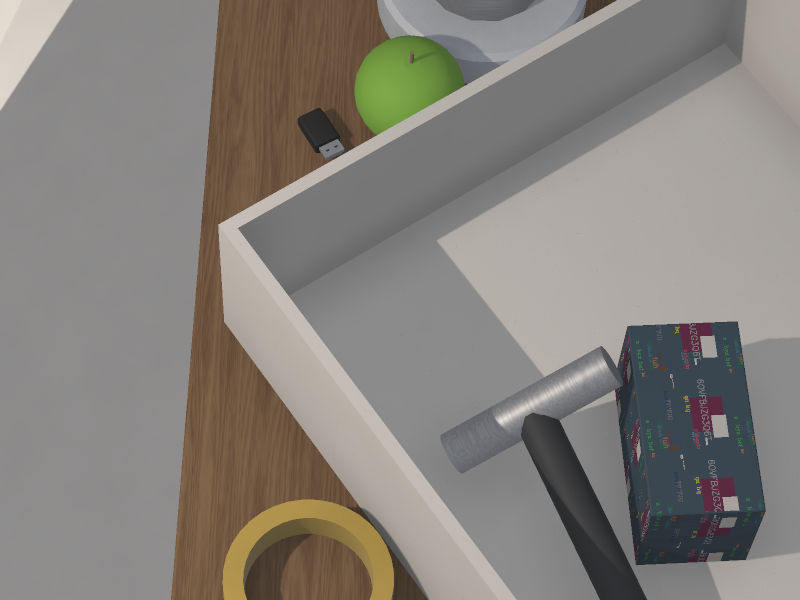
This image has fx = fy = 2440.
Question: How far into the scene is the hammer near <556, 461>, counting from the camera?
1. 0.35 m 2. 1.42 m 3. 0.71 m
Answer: 2

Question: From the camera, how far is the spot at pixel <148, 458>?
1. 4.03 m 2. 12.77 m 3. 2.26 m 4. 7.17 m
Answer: 3

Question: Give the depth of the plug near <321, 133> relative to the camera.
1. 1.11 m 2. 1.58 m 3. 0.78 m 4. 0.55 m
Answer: 2

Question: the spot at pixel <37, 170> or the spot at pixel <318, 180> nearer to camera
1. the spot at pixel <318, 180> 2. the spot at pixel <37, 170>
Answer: 1

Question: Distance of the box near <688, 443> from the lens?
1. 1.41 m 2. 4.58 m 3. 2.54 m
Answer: 1

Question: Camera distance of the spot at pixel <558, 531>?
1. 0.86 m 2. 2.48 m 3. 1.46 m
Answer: 3

